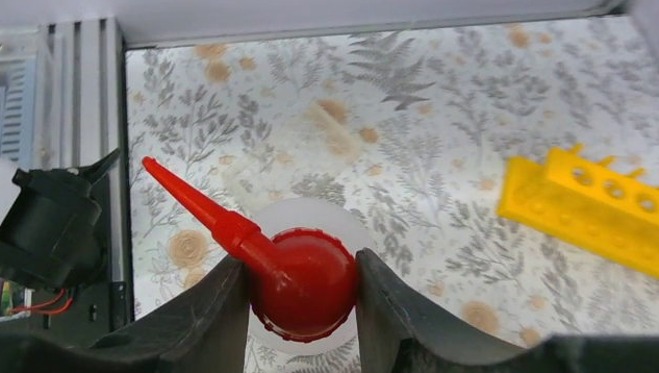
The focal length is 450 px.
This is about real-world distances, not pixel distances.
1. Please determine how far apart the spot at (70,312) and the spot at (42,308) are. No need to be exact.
1 inch.
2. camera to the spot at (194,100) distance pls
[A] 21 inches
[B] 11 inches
[A] 21 inches
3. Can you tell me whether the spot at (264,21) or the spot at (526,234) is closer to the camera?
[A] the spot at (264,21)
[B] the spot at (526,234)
[B] the spot at (526,234)
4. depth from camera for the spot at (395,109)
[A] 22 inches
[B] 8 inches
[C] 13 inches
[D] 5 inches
[A] 22 inches
